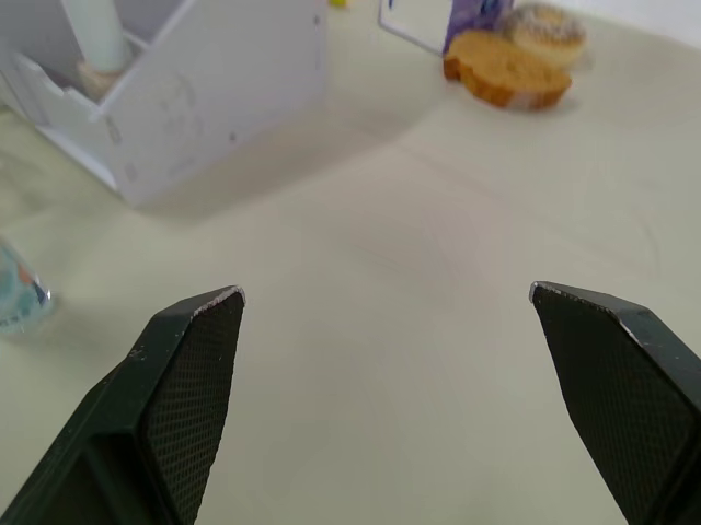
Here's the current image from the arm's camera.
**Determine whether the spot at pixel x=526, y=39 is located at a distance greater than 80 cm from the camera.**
No

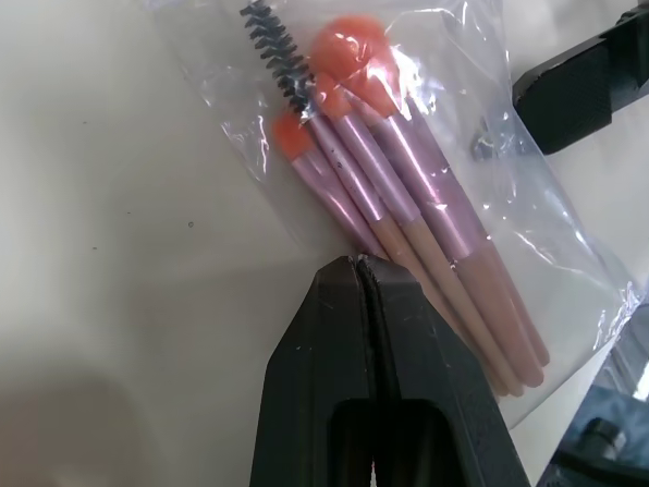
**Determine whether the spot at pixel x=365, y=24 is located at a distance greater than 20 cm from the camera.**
No

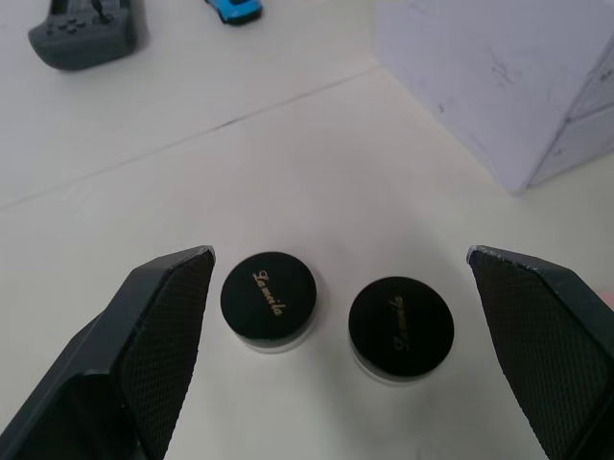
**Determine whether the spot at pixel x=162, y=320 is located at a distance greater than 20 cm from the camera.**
No

